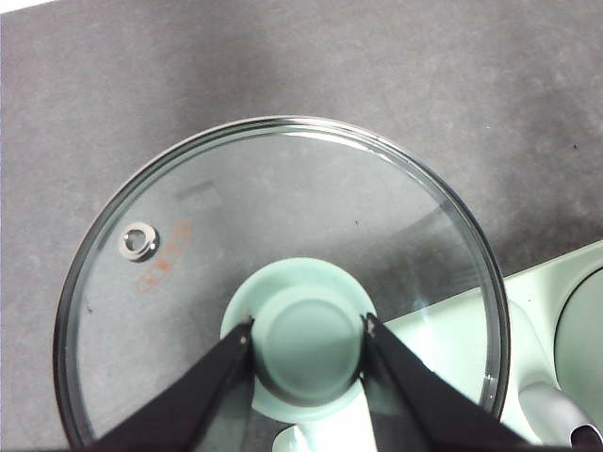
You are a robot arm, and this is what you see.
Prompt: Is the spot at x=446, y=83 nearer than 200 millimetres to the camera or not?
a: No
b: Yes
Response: a

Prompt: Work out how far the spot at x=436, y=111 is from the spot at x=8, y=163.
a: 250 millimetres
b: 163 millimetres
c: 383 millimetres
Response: c

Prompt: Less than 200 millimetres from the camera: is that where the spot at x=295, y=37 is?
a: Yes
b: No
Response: b

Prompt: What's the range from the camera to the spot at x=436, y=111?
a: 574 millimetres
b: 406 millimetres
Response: b

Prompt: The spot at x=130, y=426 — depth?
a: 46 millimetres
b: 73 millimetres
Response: b

